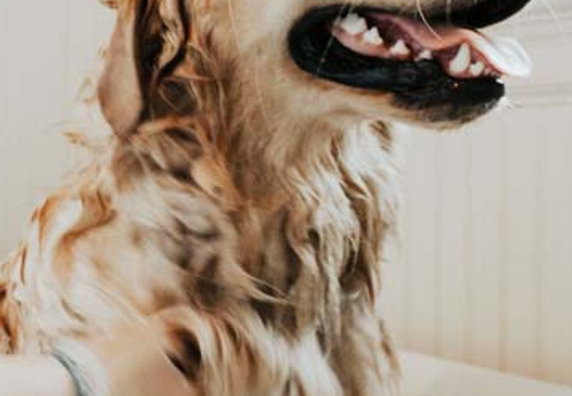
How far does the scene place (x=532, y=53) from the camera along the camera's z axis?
3.91 ft

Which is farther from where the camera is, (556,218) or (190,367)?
(556,218)

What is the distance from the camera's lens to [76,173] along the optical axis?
769mm

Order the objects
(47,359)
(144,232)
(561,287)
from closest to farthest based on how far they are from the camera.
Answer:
(47,359) → (144,232) → (561,287)

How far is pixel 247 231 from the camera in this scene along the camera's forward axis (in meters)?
0.72

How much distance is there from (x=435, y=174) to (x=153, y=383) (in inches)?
29.2

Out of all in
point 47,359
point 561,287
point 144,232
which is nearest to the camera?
point 47,359

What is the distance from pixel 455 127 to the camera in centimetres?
67

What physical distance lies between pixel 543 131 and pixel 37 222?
67 centimetres

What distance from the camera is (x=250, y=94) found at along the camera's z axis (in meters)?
0.73

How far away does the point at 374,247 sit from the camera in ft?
2.61

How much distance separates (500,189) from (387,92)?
0.60 meters

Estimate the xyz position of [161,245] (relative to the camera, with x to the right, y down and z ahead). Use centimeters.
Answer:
(-9, 3, 69)

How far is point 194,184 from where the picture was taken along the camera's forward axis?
710 millimetres

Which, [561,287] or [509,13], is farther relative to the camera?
[561,287]

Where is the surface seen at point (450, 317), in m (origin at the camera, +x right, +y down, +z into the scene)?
(0.21, 0.16, 1.29)

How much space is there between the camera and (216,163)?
0.71m

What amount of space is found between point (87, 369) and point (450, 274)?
78cm

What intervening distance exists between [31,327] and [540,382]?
612 millimetres

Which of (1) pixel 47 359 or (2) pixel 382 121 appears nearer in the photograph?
(1) pixel 47 359

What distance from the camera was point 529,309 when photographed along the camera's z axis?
1214 mm

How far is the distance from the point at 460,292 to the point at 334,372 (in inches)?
22.8

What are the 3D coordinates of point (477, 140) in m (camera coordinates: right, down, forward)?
(0.24, -0.07, 1.26)
